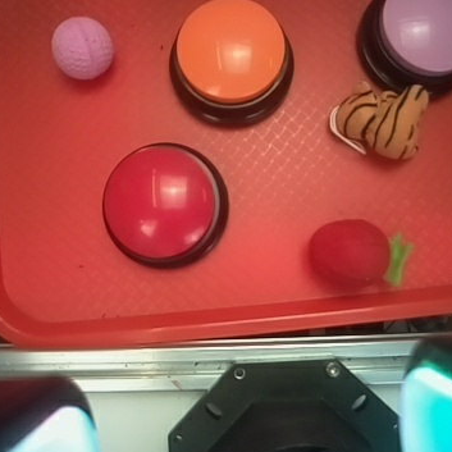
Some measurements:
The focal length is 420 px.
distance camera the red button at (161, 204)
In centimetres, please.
approximately 27.1 cm

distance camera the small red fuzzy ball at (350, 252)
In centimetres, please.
approximately 26.3 cm

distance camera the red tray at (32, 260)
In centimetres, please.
approximately 30.1 cm

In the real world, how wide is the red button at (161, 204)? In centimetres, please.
approximately 8.2 cm

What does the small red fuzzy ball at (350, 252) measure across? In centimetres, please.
approximately 5.2 cm

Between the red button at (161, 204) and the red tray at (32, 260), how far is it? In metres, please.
approximately 0.112 m

